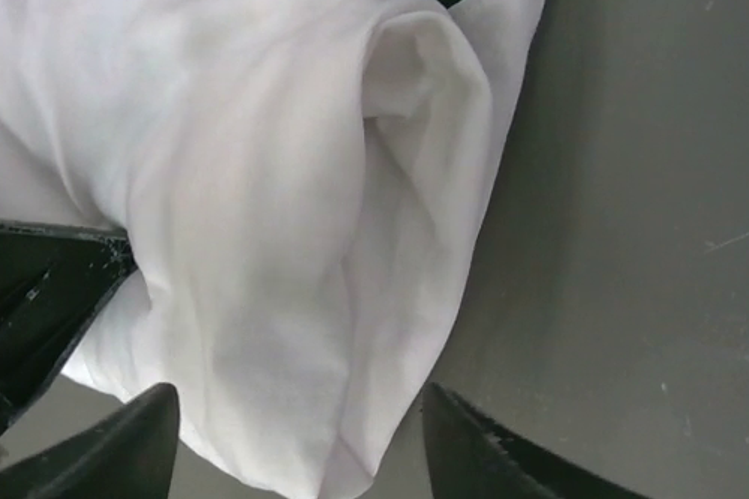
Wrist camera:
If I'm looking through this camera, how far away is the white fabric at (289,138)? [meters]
0.159 meters
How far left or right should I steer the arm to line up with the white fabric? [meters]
Left: 0.003 meters
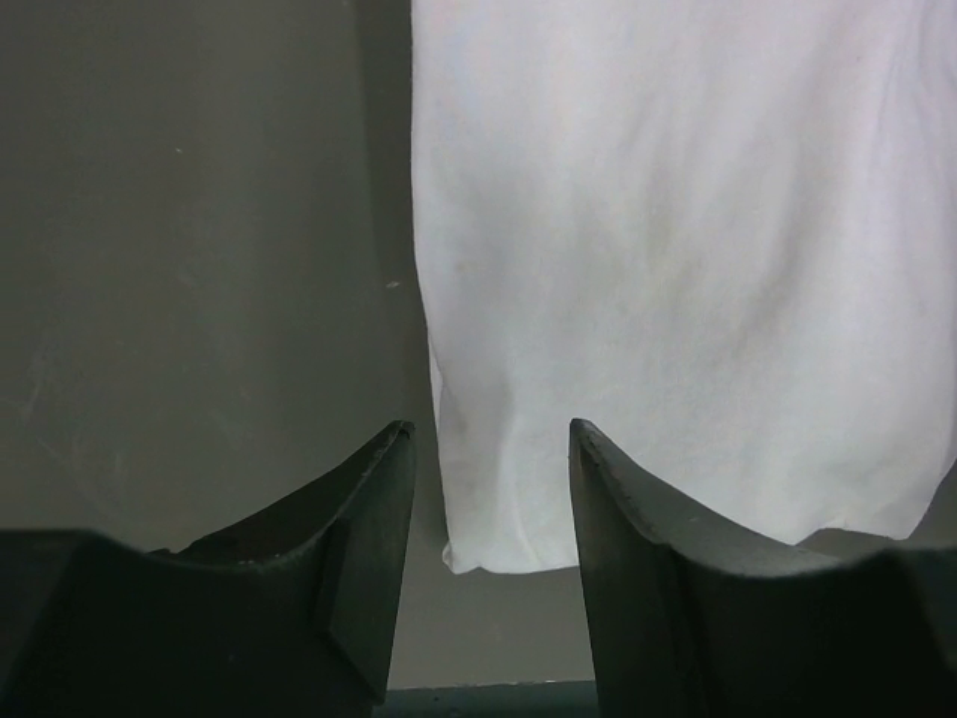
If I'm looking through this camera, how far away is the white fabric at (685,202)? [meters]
0.160 meters
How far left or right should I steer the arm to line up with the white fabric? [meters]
Right: 0.053 meters
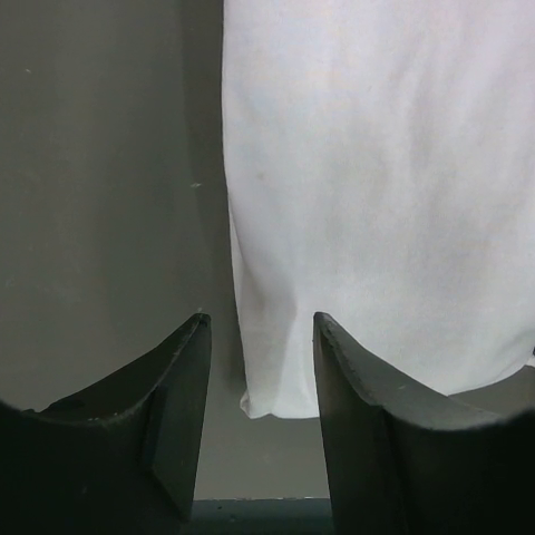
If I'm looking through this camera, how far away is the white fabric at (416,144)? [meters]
0.150 meters
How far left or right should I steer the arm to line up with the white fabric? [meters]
Right: 0.053 meters
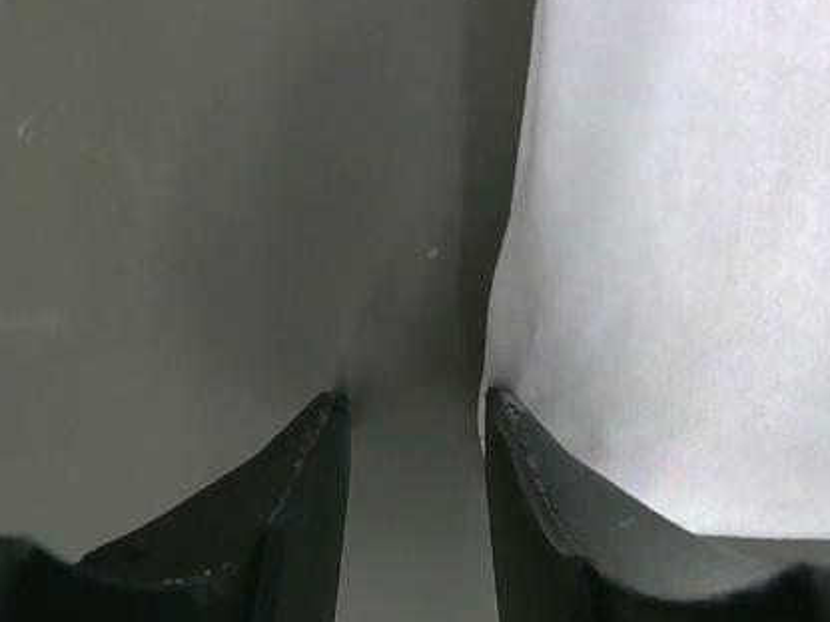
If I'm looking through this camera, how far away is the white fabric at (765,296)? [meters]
0.126 meters
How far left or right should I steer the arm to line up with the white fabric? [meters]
Right: 0.057 meters
